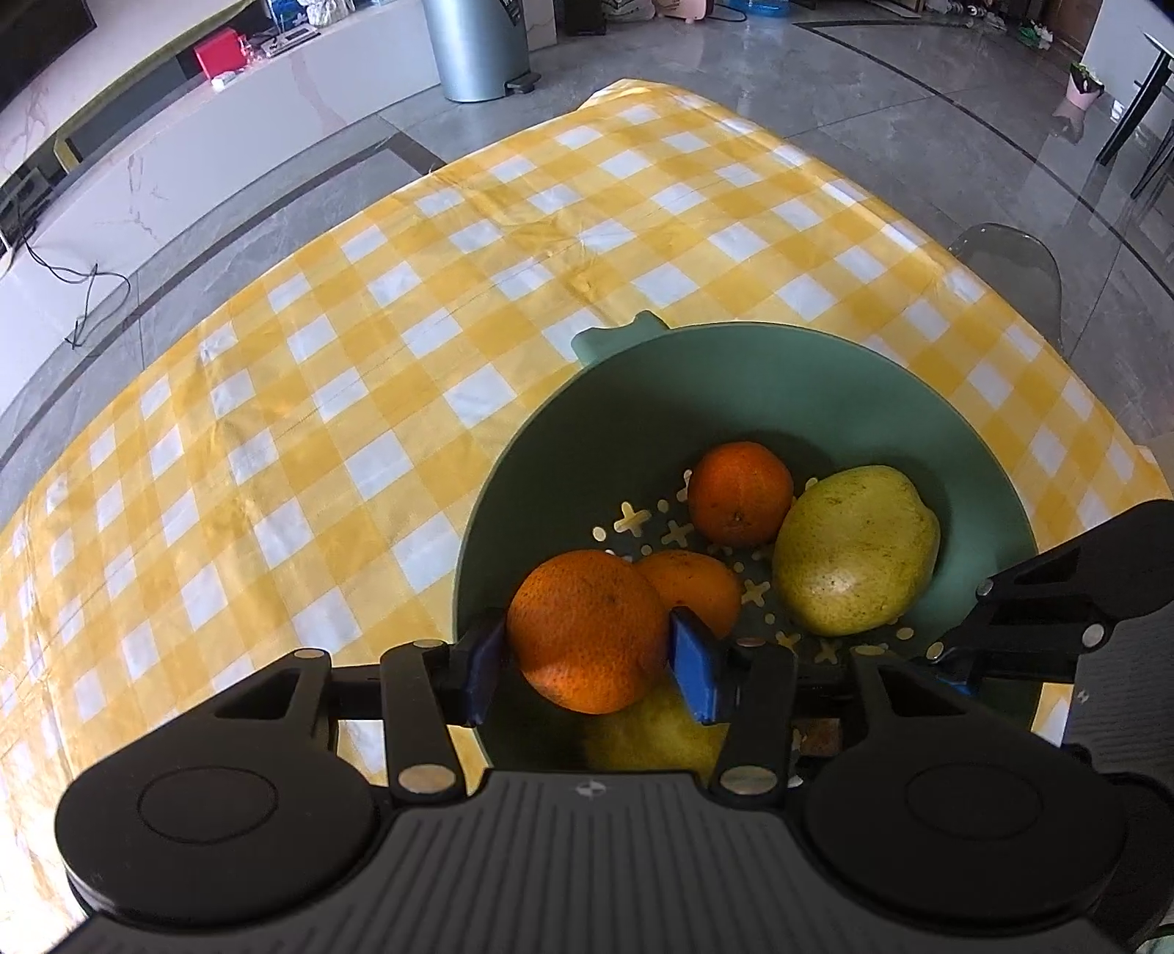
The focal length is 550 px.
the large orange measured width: 4.4 centimetres
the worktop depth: 27.8 centimetres
